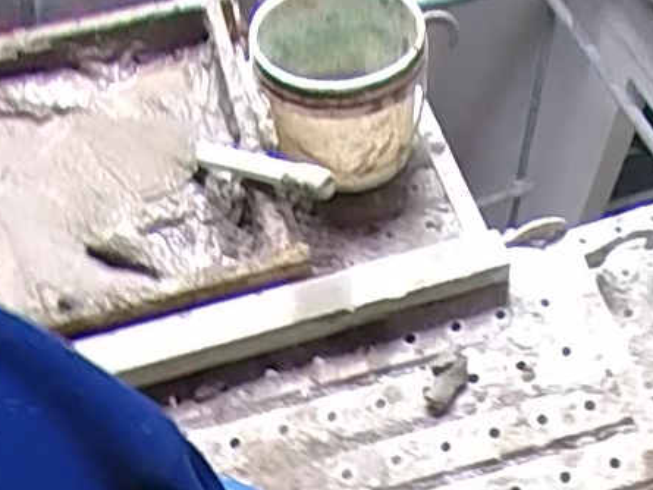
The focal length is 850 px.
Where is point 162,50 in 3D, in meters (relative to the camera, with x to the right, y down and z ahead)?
(-0.217, -0.257, 1.128)

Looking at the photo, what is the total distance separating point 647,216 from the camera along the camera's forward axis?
1.047m

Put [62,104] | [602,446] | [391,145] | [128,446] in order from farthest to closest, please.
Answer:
[62,104], [391,145], [602,446], [128,446]

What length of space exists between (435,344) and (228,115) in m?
0.372

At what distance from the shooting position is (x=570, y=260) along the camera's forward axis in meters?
0.969

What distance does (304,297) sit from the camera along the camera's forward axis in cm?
86.5

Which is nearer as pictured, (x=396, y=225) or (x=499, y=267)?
(x=499, y=267)

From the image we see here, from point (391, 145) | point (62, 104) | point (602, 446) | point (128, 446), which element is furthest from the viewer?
point (62, 104)

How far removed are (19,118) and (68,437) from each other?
3.388 ft

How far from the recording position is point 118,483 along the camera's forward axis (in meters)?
0.160

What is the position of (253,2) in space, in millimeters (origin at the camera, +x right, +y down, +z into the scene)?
(-109, -360, 1257)

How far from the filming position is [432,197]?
1.055 meters

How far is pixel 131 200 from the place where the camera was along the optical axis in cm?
102.4

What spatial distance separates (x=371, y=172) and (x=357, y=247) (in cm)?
9.1

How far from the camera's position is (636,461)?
2.661 feet

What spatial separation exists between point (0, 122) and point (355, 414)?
2.015 feet

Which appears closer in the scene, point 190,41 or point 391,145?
point 391,145

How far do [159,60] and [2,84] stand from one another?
20.2cm

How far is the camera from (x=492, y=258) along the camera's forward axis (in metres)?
0.894

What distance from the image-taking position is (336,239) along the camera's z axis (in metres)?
1.003

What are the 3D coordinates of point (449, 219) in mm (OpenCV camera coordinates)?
(151, -31, 1034)

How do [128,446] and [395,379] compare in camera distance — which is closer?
[128,446]

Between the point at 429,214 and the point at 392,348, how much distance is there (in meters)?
0.218
